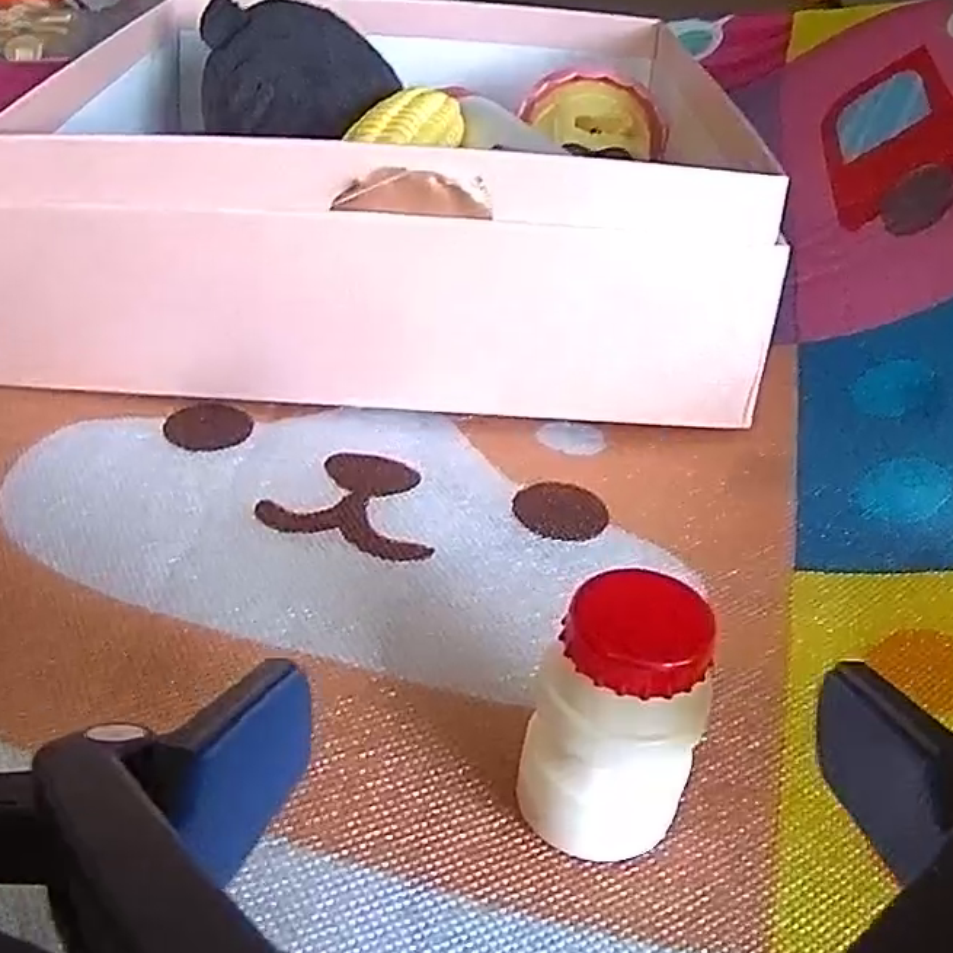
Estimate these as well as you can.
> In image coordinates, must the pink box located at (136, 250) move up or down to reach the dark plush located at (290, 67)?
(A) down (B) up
B
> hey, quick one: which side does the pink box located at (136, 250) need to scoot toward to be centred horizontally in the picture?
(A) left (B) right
B
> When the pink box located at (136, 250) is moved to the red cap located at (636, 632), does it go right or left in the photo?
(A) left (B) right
B
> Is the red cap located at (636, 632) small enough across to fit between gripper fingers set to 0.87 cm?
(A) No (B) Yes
A
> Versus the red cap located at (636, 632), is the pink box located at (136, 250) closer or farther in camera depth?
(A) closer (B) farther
B
